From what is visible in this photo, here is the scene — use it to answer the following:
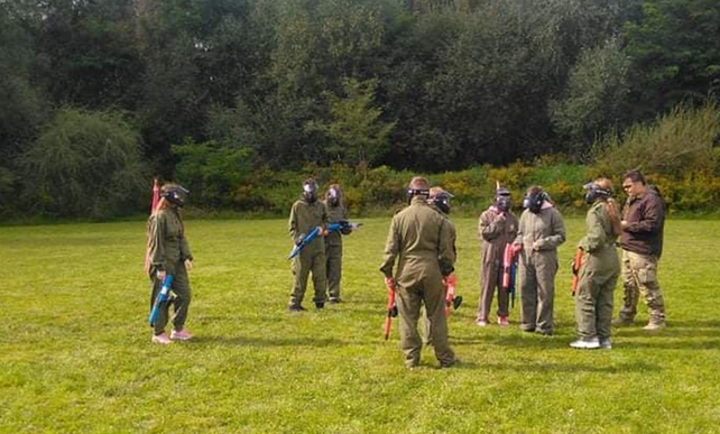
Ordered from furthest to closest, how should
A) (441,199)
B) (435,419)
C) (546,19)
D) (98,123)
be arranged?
(546,19), (98,123), (441,199), (435,419)

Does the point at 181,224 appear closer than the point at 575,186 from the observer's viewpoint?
Yes

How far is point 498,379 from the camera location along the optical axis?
7.82 meters

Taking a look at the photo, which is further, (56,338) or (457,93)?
(457,93)

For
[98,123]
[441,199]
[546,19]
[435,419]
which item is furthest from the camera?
[546,19]

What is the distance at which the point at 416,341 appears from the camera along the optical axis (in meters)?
8.37

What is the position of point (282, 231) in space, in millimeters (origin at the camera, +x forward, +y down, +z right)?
(27184, 539, -2858)

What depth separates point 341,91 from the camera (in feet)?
143

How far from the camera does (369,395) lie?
24.1ft

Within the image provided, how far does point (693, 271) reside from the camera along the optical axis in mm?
15585

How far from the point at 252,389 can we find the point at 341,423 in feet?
4.58

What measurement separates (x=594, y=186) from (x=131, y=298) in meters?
8.04

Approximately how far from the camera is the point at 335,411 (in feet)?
22.6

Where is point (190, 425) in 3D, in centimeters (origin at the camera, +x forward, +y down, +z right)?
(654, 185, -151)

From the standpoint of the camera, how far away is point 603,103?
39685 millimetres

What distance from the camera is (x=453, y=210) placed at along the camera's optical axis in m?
35.5

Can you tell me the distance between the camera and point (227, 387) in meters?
7.68

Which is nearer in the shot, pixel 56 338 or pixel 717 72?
pixel 56 338

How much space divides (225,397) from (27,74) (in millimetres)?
36283

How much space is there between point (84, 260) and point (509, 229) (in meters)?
12.0

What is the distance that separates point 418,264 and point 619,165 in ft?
97.1

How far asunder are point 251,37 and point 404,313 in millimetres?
41429

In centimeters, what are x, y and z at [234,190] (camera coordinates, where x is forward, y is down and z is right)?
(3879, -140, -653)
